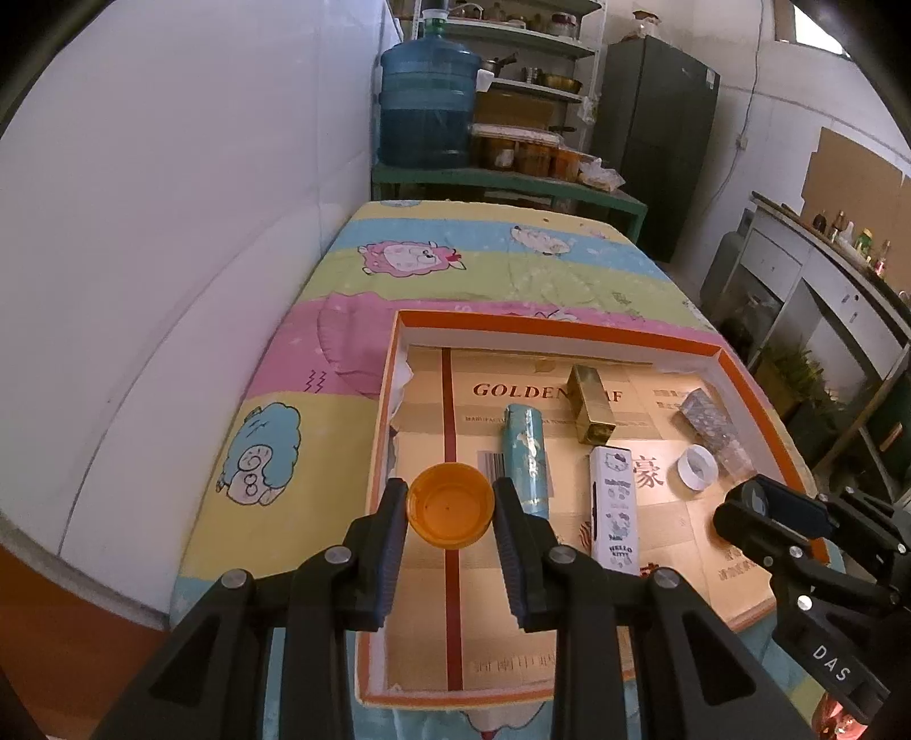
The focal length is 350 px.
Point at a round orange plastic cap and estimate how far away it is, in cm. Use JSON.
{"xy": [450, 499], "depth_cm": 12.0}
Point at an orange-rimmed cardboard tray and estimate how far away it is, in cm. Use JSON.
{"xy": [450, 646], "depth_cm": 12.4}
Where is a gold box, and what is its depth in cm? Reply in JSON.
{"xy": [593, 414], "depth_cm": 19.5}
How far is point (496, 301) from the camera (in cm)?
31.7
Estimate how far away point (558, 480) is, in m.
0.183
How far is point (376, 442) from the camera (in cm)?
15.9
